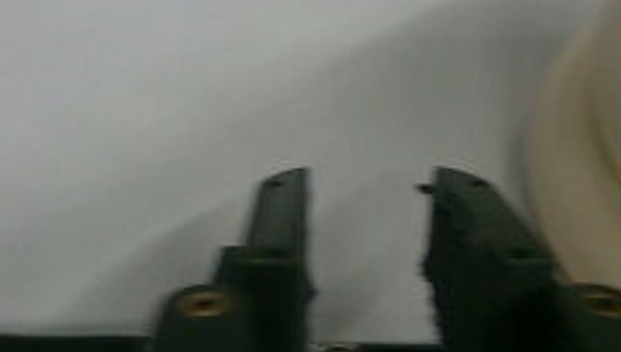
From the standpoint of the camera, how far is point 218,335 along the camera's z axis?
2.57 inches

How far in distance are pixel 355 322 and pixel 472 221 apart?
0.055 m

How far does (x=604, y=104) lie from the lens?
0.116 meters

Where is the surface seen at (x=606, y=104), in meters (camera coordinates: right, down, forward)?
(0.061, -0.015, 0.114)

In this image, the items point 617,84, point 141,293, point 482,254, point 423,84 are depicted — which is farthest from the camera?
point 423,84

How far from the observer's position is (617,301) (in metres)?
0.071

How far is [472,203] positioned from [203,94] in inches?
3.49

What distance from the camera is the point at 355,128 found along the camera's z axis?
154 mm

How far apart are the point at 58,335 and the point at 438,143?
4.14 inches

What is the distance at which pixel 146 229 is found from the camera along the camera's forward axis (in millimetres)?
137

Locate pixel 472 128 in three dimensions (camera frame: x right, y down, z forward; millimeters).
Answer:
(45, -13, 157)

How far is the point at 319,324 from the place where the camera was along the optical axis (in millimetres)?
130

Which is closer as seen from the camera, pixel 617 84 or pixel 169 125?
pixel 617 84

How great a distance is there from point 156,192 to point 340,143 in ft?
0.162

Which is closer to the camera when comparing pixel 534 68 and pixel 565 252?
pixel 565 252

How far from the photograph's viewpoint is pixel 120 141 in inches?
5.79

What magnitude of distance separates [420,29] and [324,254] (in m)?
0.077

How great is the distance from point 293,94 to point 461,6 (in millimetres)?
63

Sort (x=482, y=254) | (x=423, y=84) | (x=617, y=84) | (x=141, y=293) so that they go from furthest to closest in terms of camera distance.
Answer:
(x=423, y=84) → (x=141, y=293) → (x=617, y=84) → (x=482, y=254)

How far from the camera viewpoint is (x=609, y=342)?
63 mm

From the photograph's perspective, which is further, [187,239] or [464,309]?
[187,239]

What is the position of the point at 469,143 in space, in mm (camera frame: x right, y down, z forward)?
(44, -9, 154)

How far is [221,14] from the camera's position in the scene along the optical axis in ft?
0.550
